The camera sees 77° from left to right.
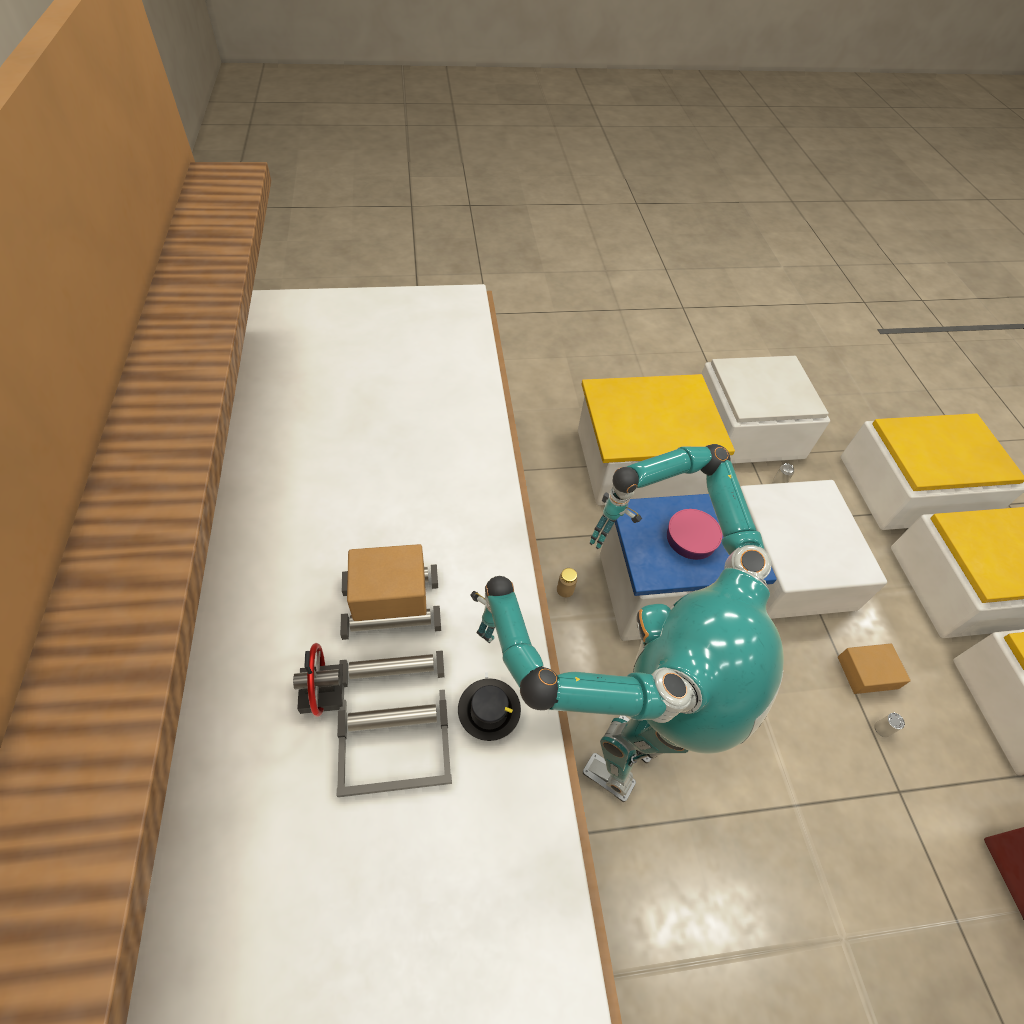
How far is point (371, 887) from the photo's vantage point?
1.583 meters

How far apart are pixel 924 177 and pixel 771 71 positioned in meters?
2.347

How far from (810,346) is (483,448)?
2908 millimetres

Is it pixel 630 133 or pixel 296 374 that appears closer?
pixel 296 374

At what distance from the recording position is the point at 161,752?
113.0cm

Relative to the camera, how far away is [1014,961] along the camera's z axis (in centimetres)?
230.5

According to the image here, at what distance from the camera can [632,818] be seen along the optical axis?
251.0 centimetres

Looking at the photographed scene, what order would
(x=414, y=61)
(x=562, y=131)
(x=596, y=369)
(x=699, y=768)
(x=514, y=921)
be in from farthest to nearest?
1. (x=414, y=61)
2. (x=562, y=131)
3. (x=596, y=369)
4. (x=699, y=768)
5. (x=514, y=921)

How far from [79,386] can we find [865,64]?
28.782ft

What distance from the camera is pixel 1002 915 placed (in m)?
2.388

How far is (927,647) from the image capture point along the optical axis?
302.1cm

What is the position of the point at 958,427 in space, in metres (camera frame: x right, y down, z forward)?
(2.360, -0.447, 3.414)

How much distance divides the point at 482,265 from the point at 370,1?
11.757 ft

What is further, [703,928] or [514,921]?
[703,928]

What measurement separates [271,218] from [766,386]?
373.1 centimetres

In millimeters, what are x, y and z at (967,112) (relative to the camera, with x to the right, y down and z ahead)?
(4710, -4131, 6679)

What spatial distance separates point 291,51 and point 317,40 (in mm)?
282

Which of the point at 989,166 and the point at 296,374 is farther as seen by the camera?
the point at 989,166

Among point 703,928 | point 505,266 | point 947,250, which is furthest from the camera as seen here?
point 947,250

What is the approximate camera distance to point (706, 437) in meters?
3.187

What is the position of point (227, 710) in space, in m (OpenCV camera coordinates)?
(-0.799, 0.557, 1.813)

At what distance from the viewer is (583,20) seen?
6.429m

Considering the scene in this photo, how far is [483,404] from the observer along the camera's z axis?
101.53 inches
